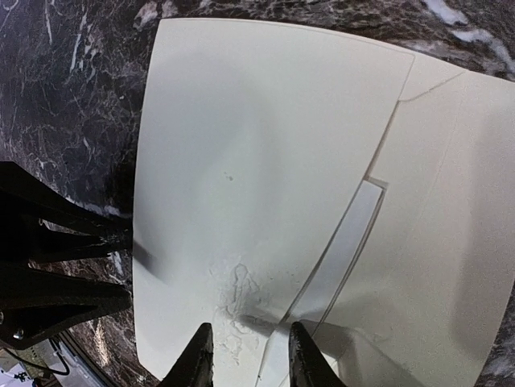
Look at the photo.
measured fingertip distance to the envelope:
75 millimeters.
